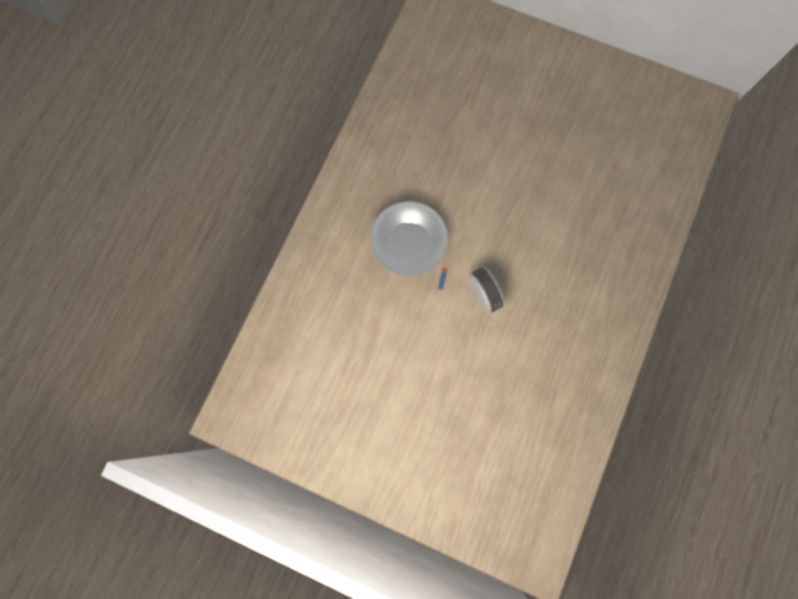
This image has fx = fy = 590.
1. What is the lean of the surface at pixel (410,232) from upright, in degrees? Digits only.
90
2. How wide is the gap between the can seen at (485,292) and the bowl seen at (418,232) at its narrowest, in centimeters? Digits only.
5.9
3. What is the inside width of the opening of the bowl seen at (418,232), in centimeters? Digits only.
14.7
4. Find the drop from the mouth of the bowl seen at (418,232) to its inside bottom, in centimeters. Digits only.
3.1
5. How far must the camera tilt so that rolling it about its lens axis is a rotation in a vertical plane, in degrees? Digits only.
78
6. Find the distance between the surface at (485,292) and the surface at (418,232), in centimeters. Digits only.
19.9
